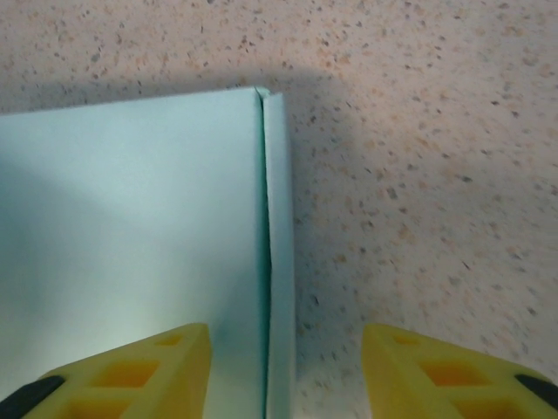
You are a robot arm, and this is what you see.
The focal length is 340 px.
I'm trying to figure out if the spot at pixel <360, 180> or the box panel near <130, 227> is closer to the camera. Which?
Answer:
The box panel near <130, 227>
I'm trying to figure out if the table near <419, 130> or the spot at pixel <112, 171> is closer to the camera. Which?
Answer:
The spot at pixel <112, 171>
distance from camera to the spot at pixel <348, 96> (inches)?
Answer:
~5.6 in
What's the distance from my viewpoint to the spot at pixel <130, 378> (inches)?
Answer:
~2.9 in
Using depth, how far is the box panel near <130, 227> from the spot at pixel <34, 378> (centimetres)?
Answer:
~6.0 cm
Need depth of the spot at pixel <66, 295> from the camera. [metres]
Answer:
~0.111 m
